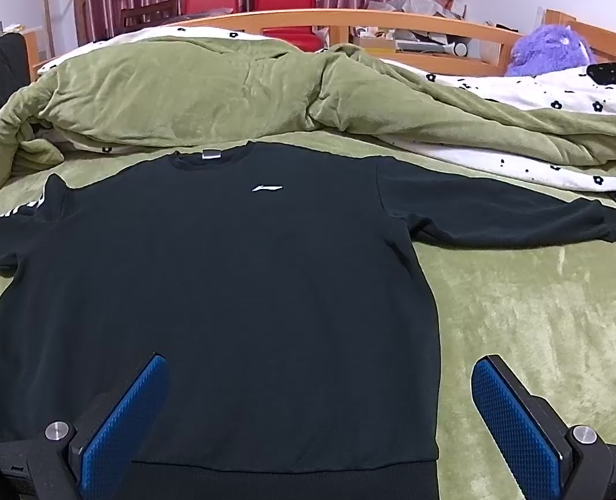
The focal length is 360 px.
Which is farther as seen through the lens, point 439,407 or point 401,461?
point 439,407

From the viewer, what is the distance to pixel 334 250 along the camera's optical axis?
0.43 m

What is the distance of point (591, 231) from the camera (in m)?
0.45

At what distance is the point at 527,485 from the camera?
63 mm

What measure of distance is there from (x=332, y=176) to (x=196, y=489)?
0.48m

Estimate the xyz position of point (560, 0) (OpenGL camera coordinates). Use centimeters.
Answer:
(100.4, 102.2, -89.5)

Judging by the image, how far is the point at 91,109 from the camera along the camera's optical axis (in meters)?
0.67

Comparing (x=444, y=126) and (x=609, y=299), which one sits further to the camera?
(x=444, y=126)

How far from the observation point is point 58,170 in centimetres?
70.1

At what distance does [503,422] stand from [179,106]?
0.81 m

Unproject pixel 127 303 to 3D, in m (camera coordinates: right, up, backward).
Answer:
(-0.208, -0.061, -0.370)

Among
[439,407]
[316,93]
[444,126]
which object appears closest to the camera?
[439,407]

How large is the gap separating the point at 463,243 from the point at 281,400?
11.91 inches

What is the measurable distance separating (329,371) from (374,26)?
1.09 meters

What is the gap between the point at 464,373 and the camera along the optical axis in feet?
0.97

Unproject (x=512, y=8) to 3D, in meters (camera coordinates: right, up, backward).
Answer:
(0.971, 1.177, -1.219)

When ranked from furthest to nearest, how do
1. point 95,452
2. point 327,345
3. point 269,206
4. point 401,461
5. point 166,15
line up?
point 166,15
point 269,206
point 327,345
point 401,461
point 95,452

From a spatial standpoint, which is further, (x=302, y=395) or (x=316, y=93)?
(x=316, y=93)

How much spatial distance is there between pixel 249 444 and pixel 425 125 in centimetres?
60.5

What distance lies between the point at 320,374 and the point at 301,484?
10.0 cm

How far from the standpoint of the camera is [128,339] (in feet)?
1.08

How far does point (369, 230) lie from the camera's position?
456 mm

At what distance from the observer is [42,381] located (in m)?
0.28
